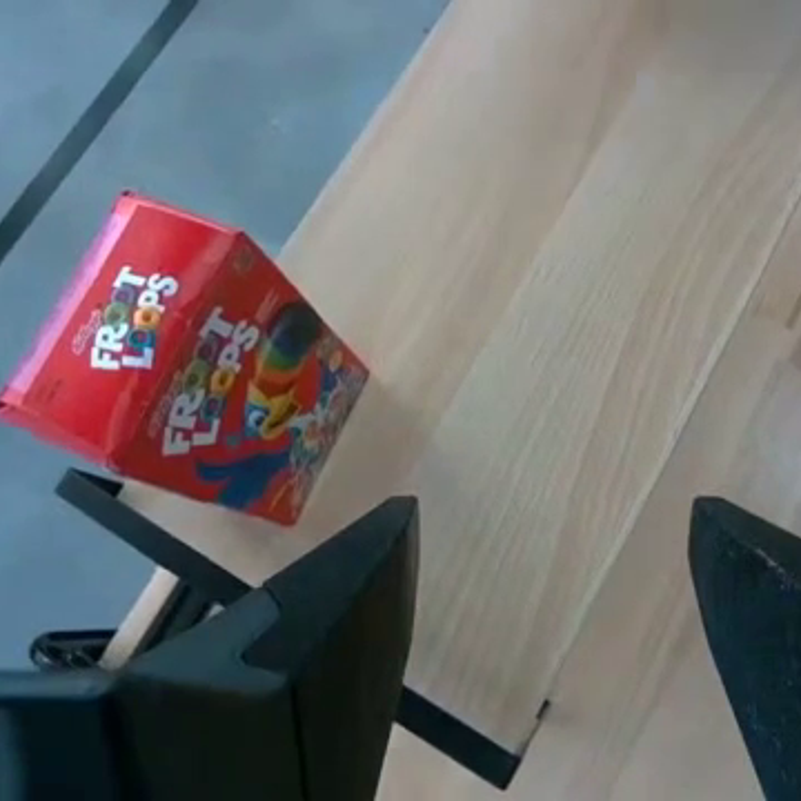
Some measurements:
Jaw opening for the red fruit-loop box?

about 7.2 cm

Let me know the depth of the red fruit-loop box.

about 19.5 cm

